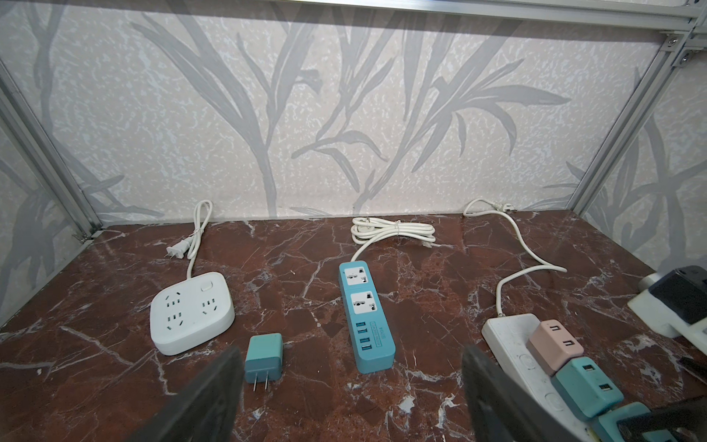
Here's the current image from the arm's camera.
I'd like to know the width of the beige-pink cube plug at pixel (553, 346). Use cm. about 4.9 centimetres
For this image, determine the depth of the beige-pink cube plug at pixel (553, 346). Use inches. about 11.3 inches
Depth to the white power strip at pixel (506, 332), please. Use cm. about 34.1 centimetres
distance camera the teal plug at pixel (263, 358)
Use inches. about 11.9 inches
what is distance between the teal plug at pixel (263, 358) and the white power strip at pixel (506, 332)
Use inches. about 12.7 inches
